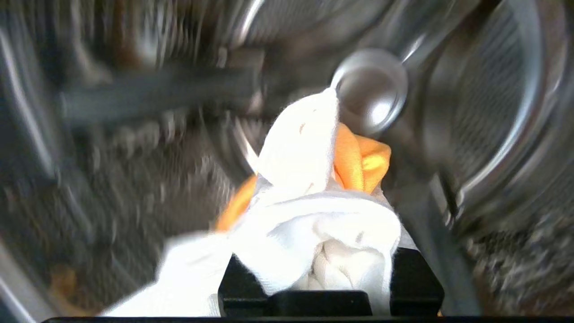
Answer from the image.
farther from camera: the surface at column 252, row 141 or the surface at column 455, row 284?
surface at column 252, row 141

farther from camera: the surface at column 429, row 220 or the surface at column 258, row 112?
surface at column 258, row 112

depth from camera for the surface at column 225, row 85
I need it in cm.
50.6

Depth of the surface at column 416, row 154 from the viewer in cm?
52.8

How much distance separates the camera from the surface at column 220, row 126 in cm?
53.9

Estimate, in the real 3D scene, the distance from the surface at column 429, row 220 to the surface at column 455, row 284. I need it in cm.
12.0

